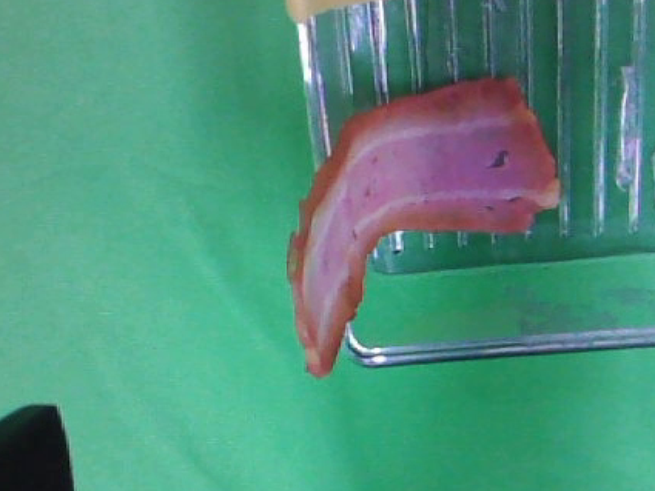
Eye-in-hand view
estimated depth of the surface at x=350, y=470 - 282 mm
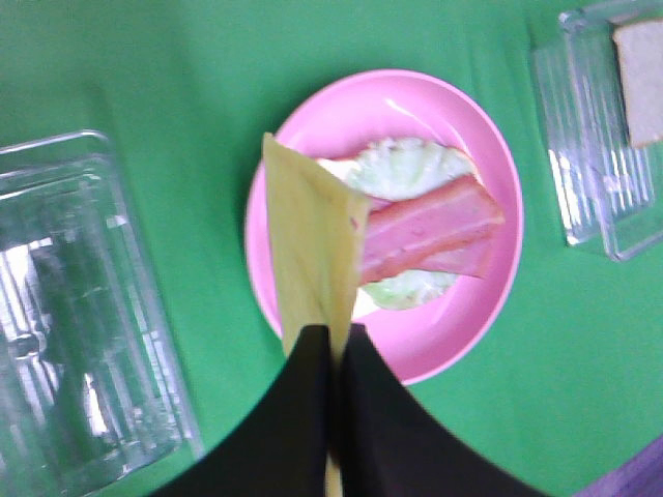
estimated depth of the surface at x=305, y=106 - 299 mm
